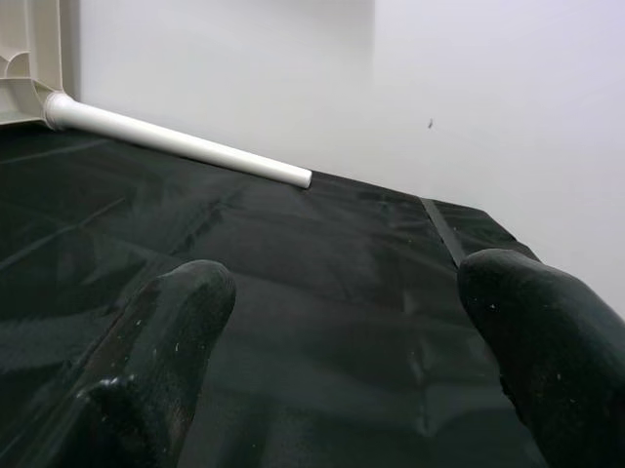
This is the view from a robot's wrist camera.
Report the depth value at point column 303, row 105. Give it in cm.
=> 57.3cm
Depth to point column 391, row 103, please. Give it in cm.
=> 56.4cm
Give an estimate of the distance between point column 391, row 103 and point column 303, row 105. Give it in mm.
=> 126mm
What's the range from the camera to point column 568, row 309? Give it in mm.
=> 66mm
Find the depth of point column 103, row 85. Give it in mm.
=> 597mm
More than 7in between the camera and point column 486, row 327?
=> no
